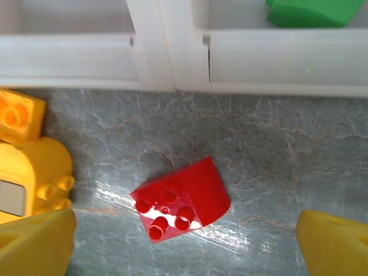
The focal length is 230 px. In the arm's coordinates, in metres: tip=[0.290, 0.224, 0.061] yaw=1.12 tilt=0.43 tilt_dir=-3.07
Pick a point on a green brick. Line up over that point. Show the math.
Green brick: at (310, 11)
Where the gripper would land: (197, 199)
Offset right in the image: about 0.050 m
Offset up in the image: about 0.089 m
Image right, in the arm's axes = (cos(yaw), sin(yaw)) = (cos(1.12), sin(1.12)) = (0.436, 0.900)
Image up, in the arm's axes = (-sin(yaw), cos(yaw)) = (-0.900, 0.436)
Move = offset right * image right + offset up * image up = 0.050 * (0.436, 0.900) + 0.089 * (-0.900, 0.436) = (-0.058, 0.084) m
Goal = tip + move = (0.290, 0.224) + (-0.058, 0.084) = (0.232, 0.308) m
Length of the move = sqrt((-0.058)^2 + 0.084^2) = 0.102 m
Lined up before moving (within 0.02 m)? 0.102 >= 0.02, so no
